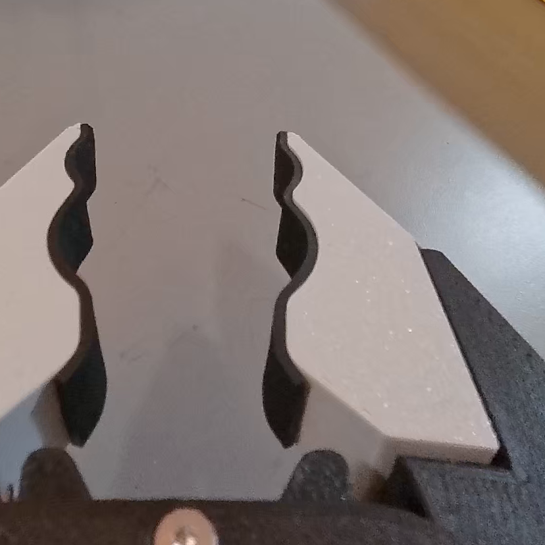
Farther one, the point at (522, 67) or the point at (62, 246)?
point at (522, 67)
Which of these is closer to the viewer: the point at (490, 542) or the point at (300, 122)?
point at (490, 542)
Estimate depth: the point at (466, 240). [millimetres]
239
Find the depth of the point at (495, 408). [millimetres]
75
Compute the depth of the point at (73, 486) in camera coordinates. [millimetres]
60
Not the pixel distance, the real one: how far is the point at (490, 542) from the point at (73, 486) (millimetres)?
44
